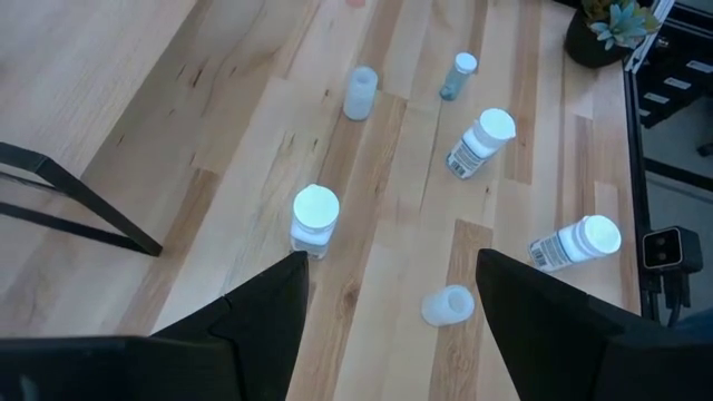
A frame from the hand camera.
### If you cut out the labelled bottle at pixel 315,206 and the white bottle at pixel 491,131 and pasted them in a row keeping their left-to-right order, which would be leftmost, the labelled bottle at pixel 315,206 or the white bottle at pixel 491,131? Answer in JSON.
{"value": "the labelled bottle"}

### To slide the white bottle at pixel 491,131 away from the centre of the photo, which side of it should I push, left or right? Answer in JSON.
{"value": "left"}

